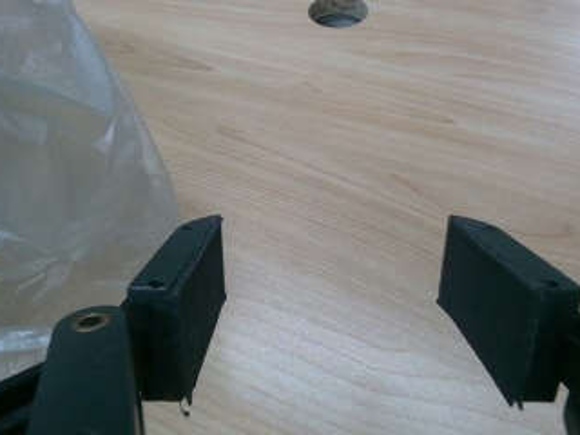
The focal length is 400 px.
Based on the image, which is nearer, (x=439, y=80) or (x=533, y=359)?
(x=533, y=359)

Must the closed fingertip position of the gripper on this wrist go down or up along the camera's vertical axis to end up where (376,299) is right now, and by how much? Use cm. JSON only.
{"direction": "down", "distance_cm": 3.3}

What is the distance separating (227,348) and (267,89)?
0.583 ft

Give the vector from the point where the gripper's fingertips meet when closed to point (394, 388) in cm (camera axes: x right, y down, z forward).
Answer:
(3.3, 6.7, 5.6)

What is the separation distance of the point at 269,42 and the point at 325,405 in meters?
0.258

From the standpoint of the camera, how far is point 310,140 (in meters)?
0.248

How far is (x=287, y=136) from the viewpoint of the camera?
251 millimetres

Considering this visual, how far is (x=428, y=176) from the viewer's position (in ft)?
0.745

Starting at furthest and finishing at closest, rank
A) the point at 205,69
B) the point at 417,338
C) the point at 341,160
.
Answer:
the point at 205,69 > the point at 341,160 > the point at 417,338

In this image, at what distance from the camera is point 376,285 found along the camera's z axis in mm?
194

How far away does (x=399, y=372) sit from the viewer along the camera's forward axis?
0.561 feet

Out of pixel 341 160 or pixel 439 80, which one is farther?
pixel 439 80

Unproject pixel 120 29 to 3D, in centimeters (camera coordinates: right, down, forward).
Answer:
(-14.0, -15.5, 32.7)

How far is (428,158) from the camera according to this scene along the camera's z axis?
234 mm

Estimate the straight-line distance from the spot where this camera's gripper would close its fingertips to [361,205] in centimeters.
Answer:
11.2

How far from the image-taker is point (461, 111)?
9.97 inches

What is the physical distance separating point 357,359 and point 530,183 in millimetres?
142

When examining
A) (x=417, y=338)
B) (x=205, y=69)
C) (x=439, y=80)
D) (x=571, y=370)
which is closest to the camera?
(x=571, y=370)

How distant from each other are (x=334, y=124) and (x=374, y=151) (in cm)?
3.4

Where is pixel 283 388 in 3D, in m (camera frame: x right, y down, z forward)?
(-0.003, 0.075, 0.171)

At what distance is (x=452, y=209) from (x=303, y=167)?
0.088m

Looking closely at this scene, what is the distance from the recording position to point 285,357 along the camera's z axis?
0.584ft

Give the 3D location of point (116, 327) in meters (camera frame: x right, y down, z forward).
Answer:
(-0.028, 0.018, 0.064)

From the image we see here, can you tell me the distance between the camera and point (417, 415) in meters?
0.162

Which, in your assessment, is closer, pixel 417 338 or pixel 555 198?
pixel 417 338

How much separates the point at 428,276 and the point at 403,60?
0.558 ft

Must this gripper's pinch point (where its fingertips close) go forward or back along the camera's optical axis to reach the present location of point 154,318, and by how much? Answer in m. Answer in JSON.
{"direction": "back", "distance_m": 0.042}
